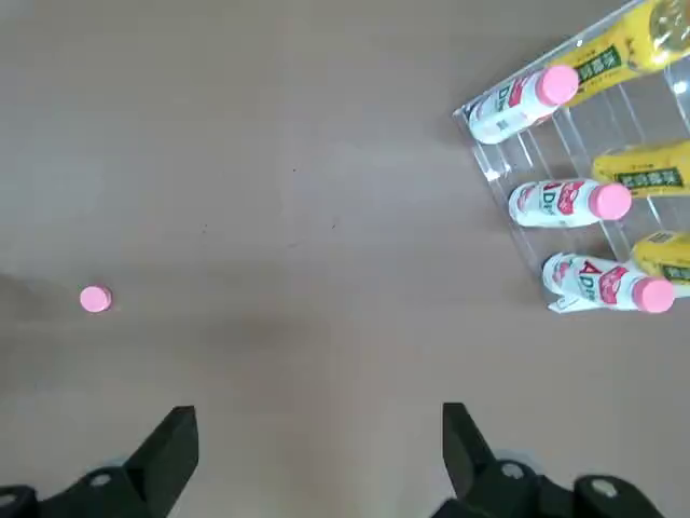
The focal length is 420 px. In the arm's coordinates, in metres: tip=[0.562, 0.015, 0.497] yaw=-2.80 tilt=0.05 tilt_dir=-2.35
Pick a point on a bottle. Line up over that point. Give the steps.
Bottle: pixel (528, 97)
Spot straight below the gripper: (327, 266)
Offset right in the picture ~ 0.225 m
Offset up in the picture ~ 0.206 m
Picture right, in the arm's axes = (cos(yaw), sin(yaw)) = (cos(-2.80), sin(-2.80)) = (-0.942, -0.335)
Picture up, in the arm's axes = (-sin(yaw), cos(yaw)) = (0.335, -0.942)
Move = offset right * picture right + offset up * picture up = 0.225 * (-0.942, -0.335) + 0.206 * (0.335, -0.942) = (-0.143, -0.269) m
Goal = tip + move = (0.562, 0.015) + (-0.143, -0.269) = (0.419, -0.254) m
Distance to move = sqrt((-0.143)**2 + (-0.269)**2) = 0.305 m
Already lined up (within 0.02 m)? 0.305 >= 0.02, so no
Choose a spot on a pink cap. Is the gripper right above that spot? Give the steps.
Pink cap: pixel (559, 81)
Spot straight below the gripper: (327, 266)
Offset right in the picture ~ 0.244 m
Offset up in the picture ~ 0.214 m
Picture right, in the arm's axes = (cos(yaw), sin(yaw)) = (cos(-2.80), sin(-2.80)) = (-0.942, -0.335)
Picture up, in the arm's axes = (-sin(yaw), cos(yaw)) = (0.335, -0.942)
Move = offset right * picture right + offset up * picture up = 0.244 * (-0.942, -0.335) + 0.214 * (0.335, -0.942) = (-0.158, -0.283) m
Goal = tip + move = (0.562, 0.015) + (-0.158, -0.283) = (0.404, -0.268) m
Distance to move = sqrt((-0.158)**2 + (-0.283)**2) = 0.324 m
Lined up (within 0.02 m)? 0.324 >= 0.02, so no
